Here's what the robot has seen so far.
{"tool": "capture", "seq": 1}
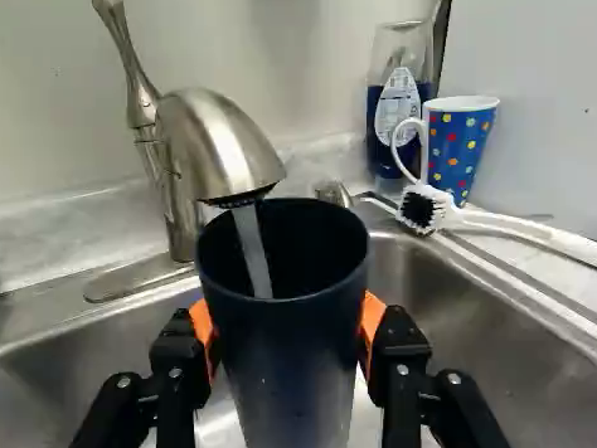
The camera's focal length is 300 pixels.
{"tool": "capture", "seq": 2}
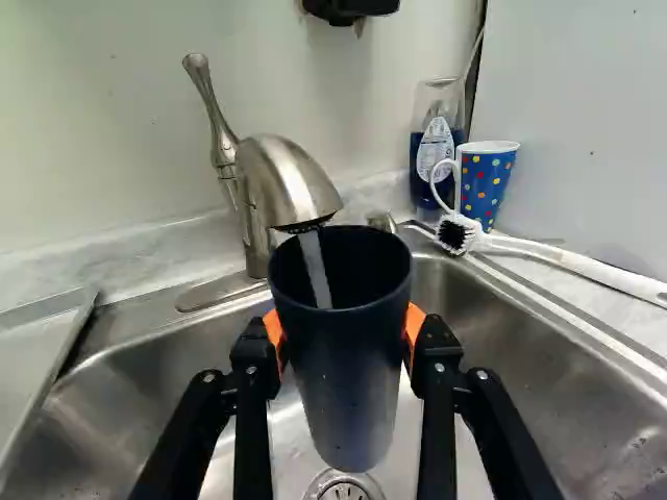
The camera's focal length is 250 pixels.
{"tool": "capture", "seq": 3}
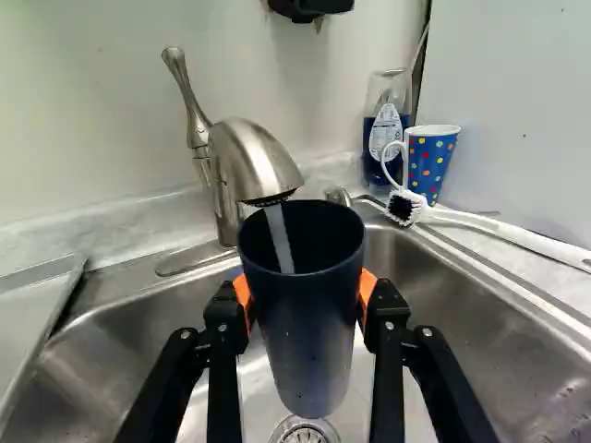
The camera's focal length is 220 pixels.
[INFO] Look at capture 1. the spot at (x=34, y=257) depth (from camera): 37 centimetres
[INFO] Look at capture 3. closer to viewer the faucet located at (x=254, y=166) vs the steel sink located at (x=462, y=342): The faucet
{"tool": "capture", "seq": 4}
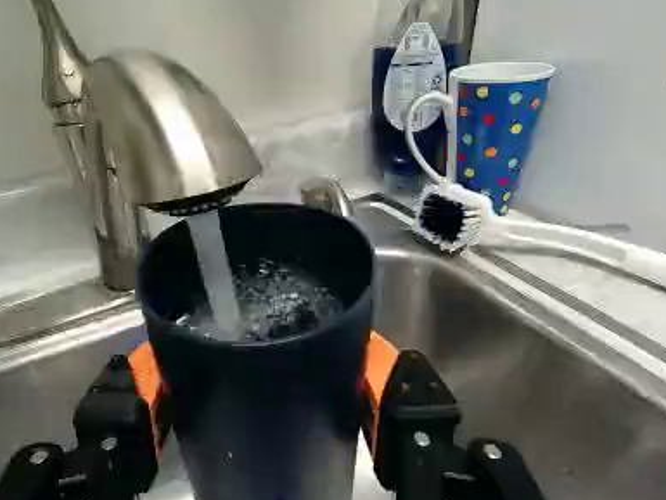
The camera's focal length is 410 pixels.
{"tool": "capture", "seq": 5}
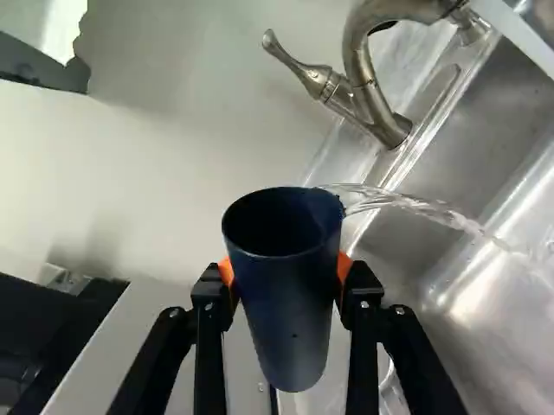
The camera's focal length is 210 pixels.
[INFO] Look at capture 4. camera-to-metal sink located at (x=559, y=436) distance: 35 centimetres
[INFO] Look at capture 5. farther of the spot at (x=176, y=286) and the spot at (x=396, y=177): The spot at (x=176, y=286)
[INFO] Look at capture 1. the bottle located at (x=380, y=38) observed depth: 45 centimetres
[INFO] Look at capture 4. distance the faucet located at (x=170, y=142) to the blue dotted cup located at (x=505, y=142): 37 centimetres
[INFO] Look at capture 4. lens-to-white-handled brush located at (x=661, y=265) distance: 37 centimetres
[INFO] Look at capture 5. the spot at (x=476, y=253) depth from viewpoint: 37 centimetres
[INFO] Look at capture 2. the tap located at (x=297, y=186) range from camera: 14 centimetres
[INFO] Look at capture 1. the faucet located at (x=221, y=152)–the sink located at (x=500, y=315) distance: 32 centimetres
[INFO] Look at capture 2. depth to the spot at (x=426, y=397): 11 centimetres
